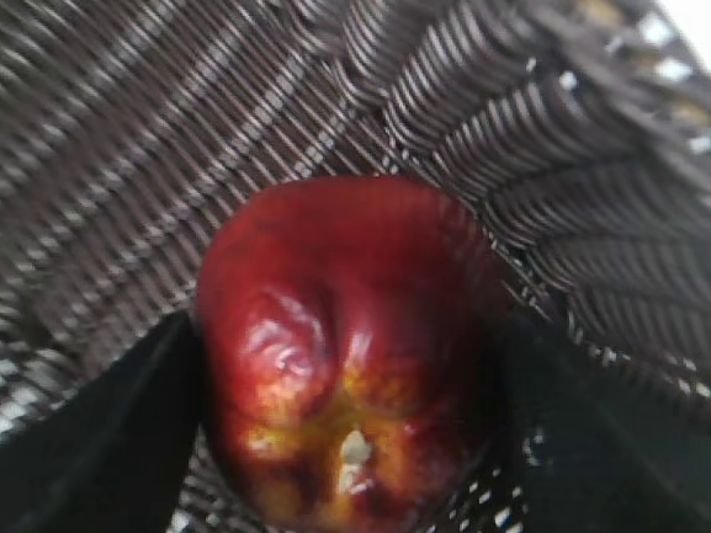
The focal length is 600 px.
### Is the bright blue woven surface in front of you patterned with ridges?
The woven surface is ridged, but it's dark brownish-grey, not bright blue.

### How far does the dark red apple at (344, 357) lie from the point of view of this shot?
97 mm.

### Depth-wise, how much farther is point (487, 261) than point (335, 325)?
25 mm.

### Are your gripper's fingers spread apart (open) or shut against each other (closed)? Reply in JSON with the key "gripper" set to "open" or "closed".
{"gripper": "open"}

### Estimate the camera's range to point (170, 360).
98 mm.

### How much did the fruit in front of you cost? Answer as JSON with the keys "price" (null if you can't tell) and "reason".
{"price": null, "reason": "The photo doesn't show what the fruit cost."}

